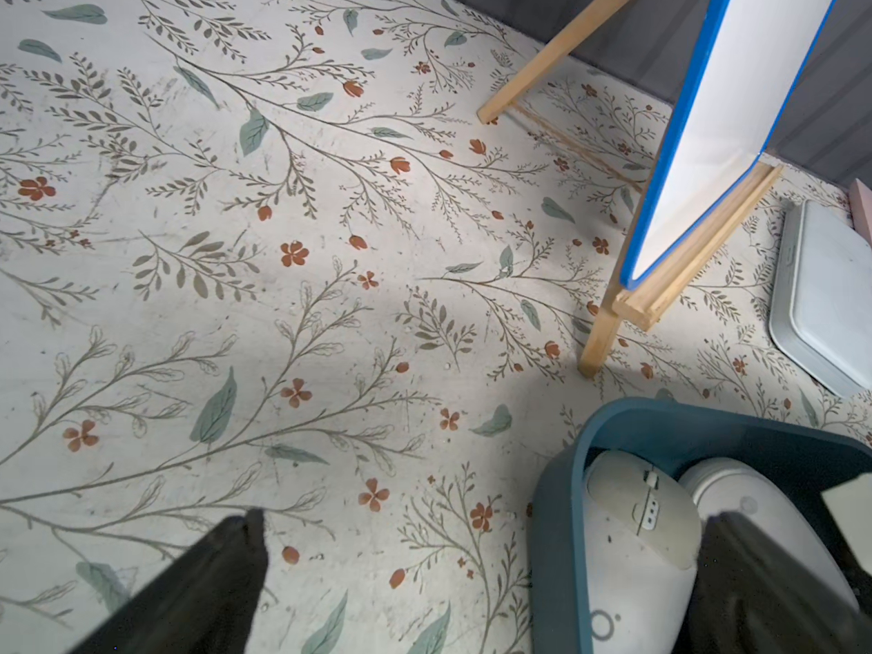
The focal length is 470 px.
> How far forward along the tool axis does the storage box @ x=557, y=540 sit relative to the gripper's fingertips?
7.1 centimetres
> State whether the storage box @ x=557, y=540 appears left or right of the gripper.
right
